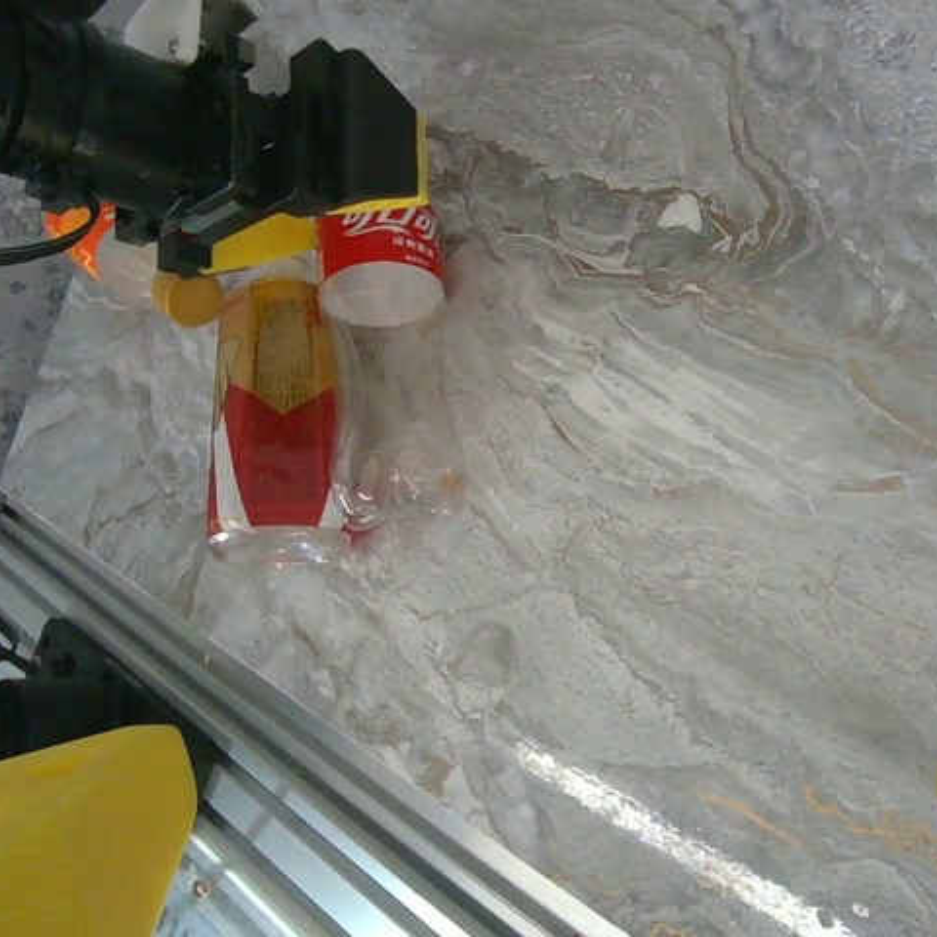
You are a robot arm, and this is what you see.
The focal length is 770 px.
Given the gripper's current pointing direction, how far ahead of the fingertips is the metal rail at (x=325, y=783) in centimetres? 21.5
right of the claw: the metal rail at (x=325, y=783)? No.
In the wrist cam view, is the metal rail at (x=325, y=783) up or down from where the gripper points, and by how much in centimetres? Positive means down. 24.1
